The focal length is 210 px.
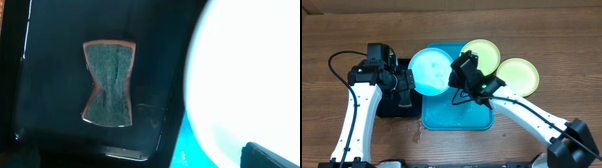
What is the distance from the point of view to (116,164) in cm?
25.1

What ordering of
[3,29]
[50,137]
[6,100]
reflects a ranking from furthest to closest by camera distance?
[50,137] → [6,100] → [3,29]

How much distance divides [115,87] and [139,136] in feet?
0.25

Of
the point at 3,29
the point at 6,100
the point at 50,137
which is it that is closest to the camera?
the point at 3,29

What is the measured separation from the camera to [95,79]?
0.22m

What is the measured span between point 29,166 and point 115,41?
152 mm

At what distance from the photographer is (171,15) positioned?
231 millimetres

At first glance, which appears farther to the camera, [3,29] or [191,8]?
[191,8]

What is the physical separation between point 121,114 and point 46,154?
0.336 feet

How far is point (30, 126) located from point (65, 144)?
0.148 ft

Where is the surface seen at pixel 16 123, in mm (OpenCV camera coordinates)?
(-151, 45, 230)

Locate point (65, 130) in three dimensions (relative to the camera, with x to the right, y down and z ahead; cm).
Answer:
(-10.0, 5.4, 24.1)

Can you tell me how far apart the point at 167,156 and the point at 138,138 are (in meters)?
0.04

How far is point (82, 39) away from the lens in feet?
0.73

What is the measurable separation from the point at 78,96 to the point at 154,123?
0.317 feet

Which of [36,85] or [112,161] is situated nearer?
[36,85]

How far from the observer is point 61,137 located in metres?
0.24

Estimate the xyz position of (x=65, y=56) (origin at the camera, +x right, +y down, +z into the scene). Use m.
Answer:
(-0.092, -0.030, 0.223)

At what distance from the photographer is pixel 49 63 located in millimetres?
222

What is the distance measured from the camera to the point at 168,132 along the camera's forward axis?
248mm

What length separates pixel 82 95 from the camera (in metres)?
0.23

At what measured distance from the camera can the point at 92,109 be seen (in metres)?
0.22

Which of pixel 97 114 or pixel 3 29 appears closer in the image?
pixel 3 29
